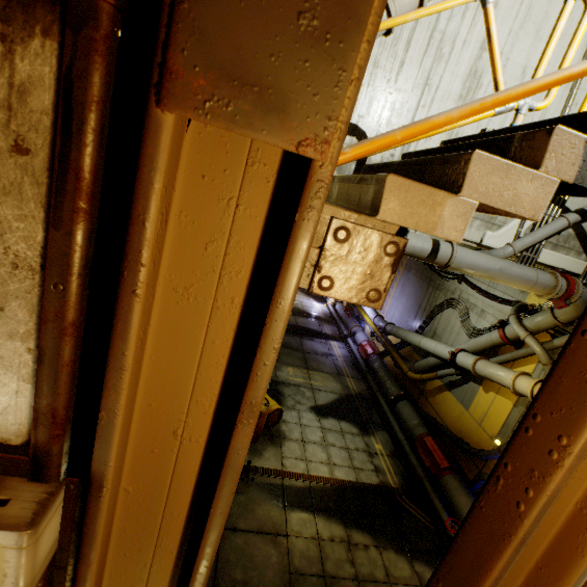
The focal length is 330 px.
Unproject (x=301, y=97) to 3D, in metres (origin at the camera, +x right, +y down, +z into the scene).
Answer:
(0.02, -0.49, 0.81)

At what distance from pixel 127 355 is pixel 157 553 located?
112 cm

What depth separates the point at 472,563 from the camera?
1651mm

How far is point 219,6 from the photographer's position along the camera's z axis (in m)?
0.74

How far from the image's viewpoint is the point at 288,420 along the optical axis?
11.3 m

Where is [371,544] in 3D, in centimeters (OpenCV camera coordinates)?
(184, 592, 797)

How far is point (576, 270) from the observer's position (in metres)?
7.52

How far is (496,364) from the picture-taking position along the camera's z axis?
925 centimetres

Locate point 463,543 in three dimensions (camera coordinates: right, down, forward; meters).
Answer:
(0.87, 1.28, 1.72)

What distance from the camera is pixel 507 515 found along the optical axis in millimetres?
1530

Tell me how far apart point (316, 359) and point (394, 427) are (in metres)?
4.82

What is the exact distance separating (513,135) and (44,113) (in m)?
2.35

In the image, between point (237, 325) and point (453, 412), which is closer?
point (237, 325)

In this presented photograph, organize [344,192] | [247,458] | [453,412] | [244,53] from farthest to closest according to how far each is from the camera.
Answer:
[453,412], [247,458], [344,192], [244,53]

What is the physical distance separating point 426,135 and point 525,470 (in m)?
3.07

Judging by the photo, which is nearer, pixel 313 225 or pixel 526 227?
pixel 313 225

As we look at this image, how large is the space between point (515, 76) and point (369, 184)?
6.56m

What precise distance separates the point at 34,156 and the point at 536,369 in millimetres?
11365

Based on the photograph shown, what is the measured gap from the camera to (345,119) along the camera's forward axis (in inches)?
33.7

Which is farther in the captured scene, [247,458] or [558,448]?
[247,458]

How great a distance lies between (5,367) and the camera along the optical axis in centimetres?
108

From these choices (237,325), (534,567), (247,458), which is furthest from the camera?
(247,458)

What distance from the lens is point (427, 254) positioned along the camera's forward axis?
21.5 ft
